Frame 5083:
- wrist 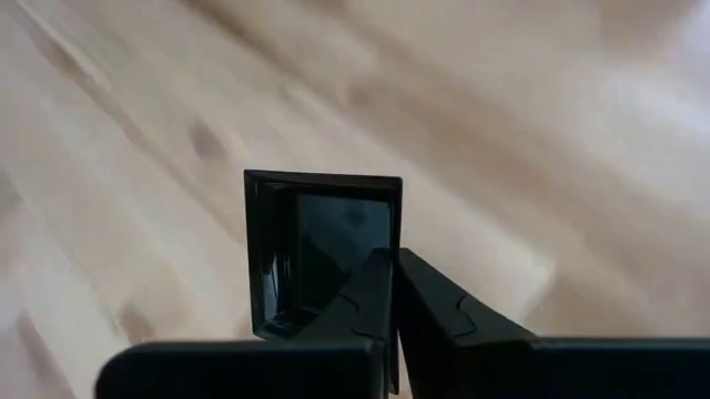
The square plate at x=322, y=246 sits 12.0 cm from the camera.
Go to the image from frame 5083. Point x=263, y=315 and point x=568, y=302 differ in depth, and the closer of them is point x=263, y=315.
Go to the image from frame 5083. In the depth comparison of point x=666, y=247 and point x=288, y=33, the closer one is point x=666, y=247.
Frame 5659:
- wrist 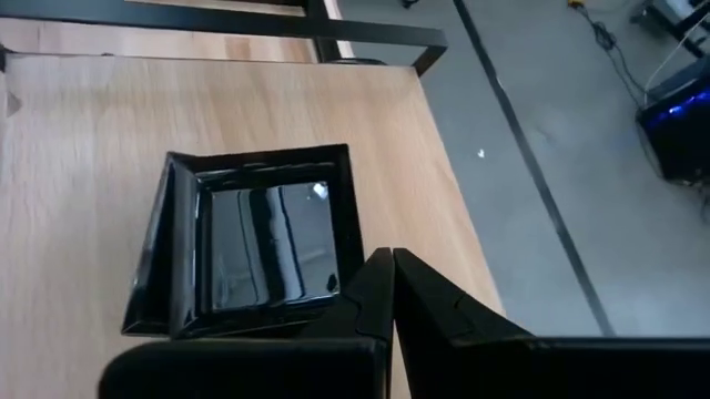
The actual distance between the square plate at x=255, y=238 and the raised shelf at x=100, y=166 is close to 6.8 cm.
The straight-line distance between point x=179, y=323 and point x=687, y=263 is 241.8 cm.
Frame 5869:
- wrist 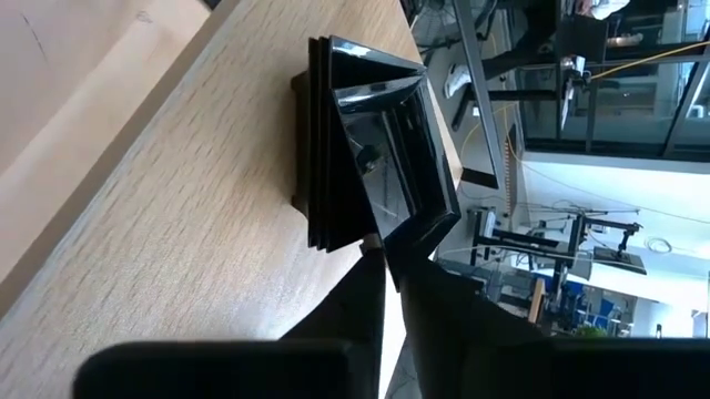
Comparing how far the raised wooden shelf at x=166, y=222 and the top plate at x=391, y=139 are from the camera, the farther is the top plate.
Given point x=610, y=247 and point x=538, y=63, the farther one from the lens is point x=610, y=247.
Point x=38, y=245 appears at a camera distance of 7.1 cm.
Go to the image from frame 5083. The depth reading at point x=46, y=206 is 24.7 cm.
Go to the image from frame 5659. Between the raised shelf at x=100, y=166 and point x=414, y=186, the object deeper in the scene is point x=414, y=186.
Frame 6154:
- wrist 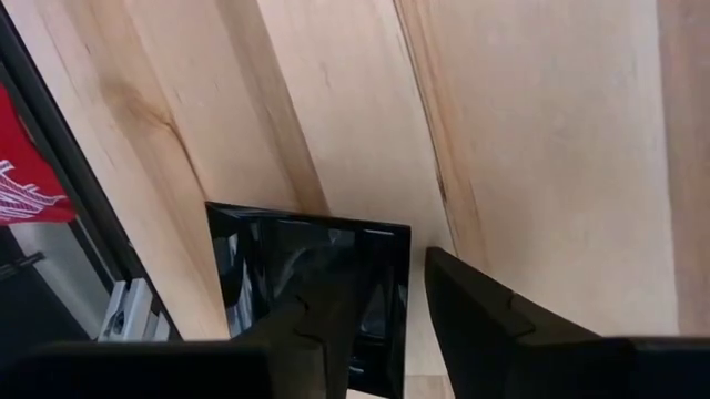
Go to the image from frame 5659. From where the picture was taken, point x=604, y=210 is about 175.2 cm away.
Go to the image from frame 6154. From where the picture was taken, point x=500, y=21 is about 8.3 cm away.
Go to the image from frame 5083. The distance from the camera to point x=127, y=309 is 21.0 cm.
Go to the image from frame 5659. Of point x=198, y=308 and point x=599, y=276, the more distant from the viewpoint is point x=599, y=276.
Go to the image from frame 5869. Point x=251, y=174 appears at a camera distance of 10.4 cm.
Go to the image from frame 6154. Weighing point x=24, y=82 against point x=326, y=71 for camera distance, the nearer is point x=326, y=71.
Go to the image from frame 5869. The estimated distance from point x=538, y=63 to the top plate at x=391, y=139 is 305.5 cm.
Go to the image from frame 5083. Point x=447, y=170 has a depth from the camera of 18.6 cm.
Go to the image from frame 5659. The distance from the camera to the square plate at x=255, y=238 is 13.2 cm.
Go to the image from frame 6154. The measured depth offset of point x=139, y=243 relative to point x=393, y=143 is 5.2 cm.
